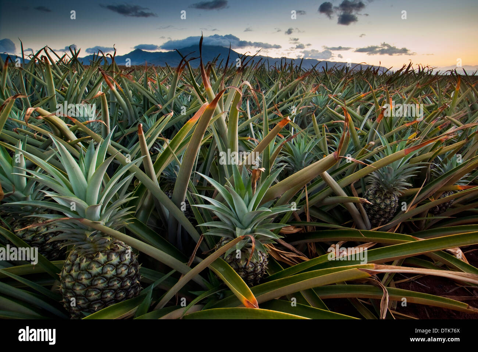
1. How far back from the lens is the pineapple crown located at (84,194) (m)? Tell me briefly.
It's about 0.496 metres away.
2. How far back from the lens is the ripe pineapple located at (91,247) (m)? Tell me briefly.
It's about 0.521 metres away.
3. How far back from the lens is the point at (113,289) (m)? Tell me briefly.
It's about 0.518 metres away.
